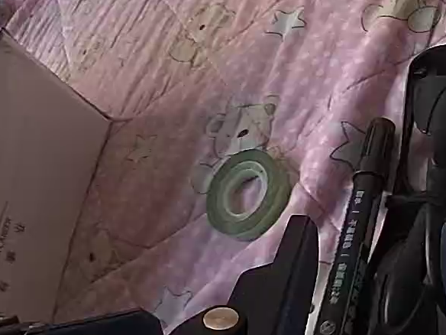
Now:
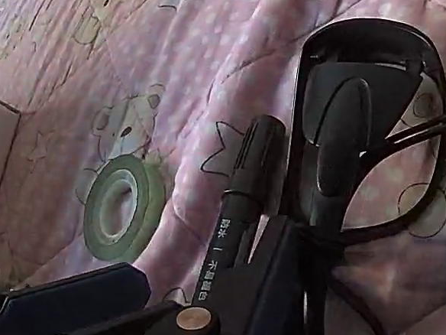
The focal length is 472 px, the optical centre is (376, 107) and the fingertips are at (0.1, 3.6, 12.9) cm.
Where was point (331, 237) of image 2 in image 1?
[442, 199]
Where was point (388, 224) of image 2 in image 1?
out of view
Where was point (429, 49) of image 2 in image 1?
out of view
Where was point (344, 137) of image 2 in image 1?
out of view
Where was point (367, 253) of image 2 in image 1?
out of view
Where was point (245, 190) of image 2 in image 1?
[372, 171]
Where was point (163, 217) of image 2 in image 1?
[293, 196]
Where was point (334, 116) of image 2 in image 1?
[439, 113]
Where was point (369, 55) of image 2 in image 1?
out of view
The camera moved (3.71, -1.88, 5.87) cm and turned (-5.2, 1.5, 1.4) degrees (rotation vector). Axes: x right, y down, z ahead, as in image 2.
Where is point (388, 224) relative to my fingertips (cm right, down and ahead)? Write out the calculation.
Match in image 1: out of view, so can't triangulate
Depth by eye ≈ 13.9 cm
Right of the camera = (x − centre x) × depth / focal length = (388 − 376) × 13.9 / 472 = 0.4 cm
Down from the camera = (y − centre y) × depth / focal length = (224 − 107) × 13.9 / 472 = 3.4 cm
Offset = (right, down, depth) − fingertips = (0.4, 3.4, 13.9) − (0.1, 3.6, 12.9) = (0.3, -0.2, 1.0) cm
Would closing now pinch that exact spot? maybe
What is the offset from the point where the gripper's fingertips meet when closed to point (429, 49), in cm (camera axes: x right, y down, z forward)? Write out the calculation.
Match in image 1: out of view, so can't triangulate
Depth by eye ≈ 14.3 cm
Right of the camera = (x − centre x) × depth / focal length = (429 − 376) × 14.3 / 472 = 1.6 cm
Down from the camera = (y − centre y) × depth / focal length = (49 − 107) × 14.3 / 472 = -1.8 cm
Offset = (right, down, depth) − fingertips = (1.6, -1.8, 14.3) − (0.1, 3.6, 12.9) = (1.5, -5.4, 1.4) cm
Would closing now pinch that exact spot? no
